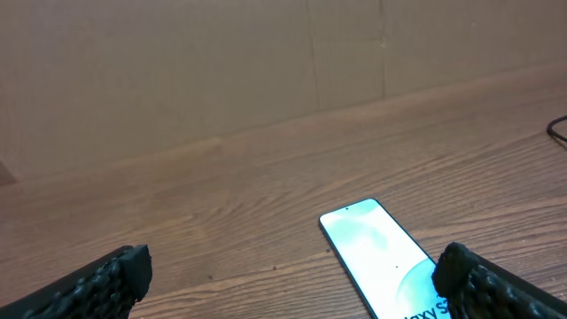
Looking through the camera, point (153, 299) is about 292mm away.
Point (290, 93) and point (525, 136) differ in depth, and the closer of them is point (525, 136).
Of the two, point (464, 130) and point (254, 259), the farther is point (464, 130).
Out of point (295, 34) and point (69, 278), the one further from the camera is point (295, 34).
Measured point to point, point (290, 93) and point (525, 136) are 394mm apart.
